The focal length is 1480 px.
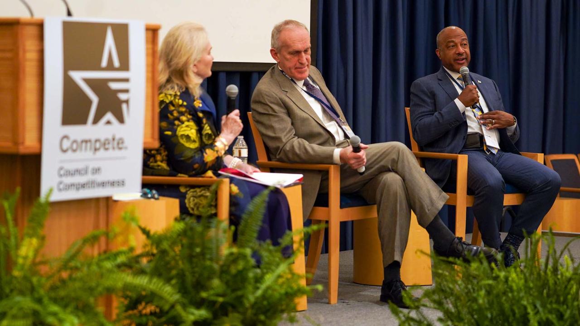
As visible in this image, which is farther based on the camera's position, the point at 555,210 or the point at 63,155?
the point at 555,210

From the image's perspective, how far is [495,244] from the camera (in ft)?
24.5

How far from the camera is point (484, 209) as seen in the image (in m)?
7.43

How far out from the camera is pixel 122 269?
3162 millimetres

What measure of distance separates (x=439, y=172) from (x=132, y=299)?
4.82m

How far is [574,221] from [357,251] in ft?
12.5

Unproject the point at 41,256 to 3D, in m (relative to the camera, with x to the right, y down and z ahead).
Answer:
(-0.49, 0.19, 2.91)

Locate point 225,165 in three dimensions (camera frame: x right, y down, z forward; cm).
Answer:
(-26, 1, 591)

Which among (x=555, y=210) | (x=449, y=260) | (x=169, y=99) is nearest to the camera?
(x=449, y=260)

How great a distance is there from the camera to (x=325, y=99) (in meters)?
7.18

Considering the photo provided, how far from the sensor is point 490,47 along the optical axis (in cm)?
1087

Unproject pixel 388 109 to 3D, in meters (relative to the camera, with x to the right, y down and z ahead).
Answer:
(0.65, -0.35, 9.75)

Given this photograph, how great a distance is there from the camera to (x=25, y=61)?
3.04 meters

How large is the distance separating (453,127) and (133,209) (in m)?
4.67

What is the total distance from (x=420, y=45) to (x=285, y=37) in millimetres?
3294

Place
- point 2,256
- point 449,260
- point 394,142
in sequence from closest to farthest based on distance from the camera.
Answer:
1. point 2,256
2. point 449,260
3. point 394,142

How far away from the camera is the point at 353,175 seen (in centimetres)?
665

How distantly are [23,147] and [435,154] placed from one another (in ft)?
15.4

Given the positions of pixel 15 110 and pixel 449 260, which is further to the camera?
pixel 449 260

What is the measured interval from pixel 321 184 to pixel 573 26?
609cm

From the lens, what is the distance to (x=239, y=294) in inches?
114

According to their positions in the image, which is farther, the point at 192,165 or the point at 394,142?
the point at 394,142

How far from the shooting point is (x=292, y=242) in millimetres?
3182
